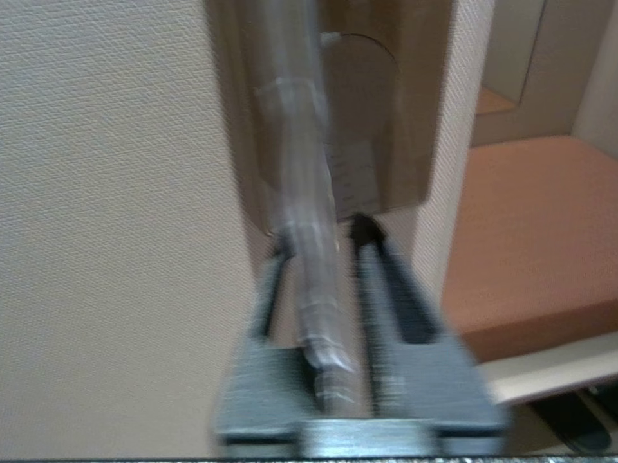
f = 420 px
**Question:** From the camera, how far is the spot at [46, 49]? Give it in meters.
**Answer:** 0.132 m

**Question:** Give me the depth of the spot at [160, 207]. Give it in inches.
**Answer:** 6.8 in

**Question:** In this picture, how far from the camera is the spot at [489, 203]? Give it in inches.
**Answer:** 29.2 in

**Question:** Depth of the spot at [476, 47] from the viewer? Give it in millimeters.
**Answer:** 169 mm

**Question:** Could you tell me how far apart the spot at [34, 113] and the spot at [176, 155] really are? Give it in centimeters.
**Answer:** 4.9 cm

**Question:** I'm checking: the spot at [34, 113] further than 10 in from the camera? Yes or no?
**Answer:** no

